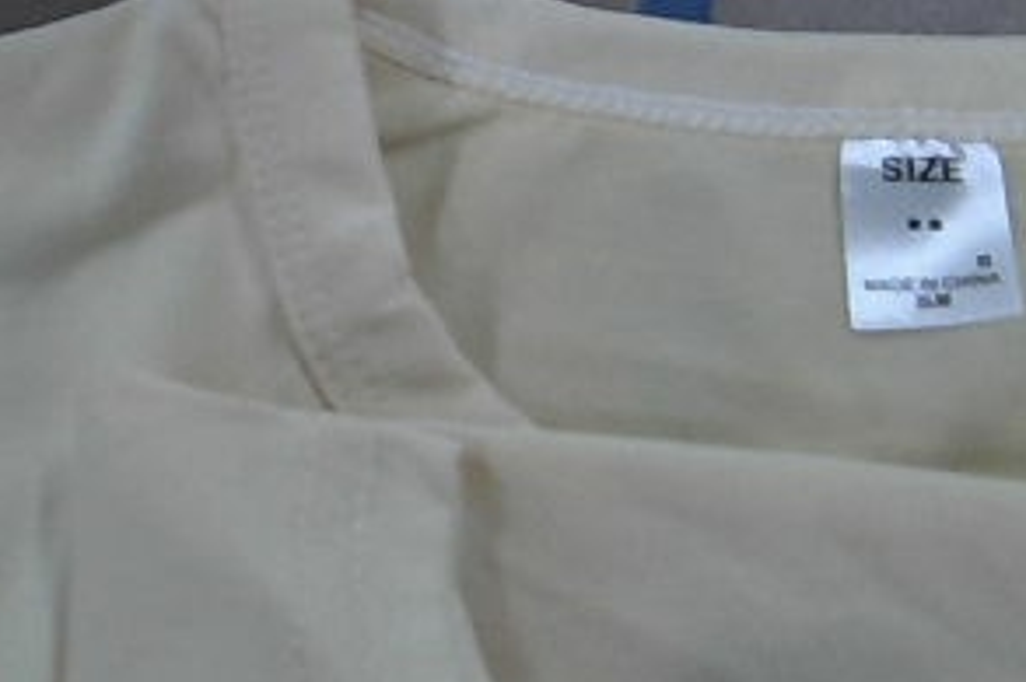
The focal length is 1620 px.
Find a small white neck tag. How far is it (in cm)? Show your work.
Location: (926, 201)
Edge pixels: (923, 143), (937, 327)
Span in the image = √((937 - 923)² + (327 - 143)²) = 185 px
Physical span ≈ 2.5 cm
Depth = focal length × physical span / span in the image = 1620 × 2.5 / 185 = 21.9 cm
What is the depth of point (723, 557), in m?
0.20
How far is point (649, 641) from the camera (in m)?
0.19
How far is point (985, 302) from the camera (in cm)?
20.6
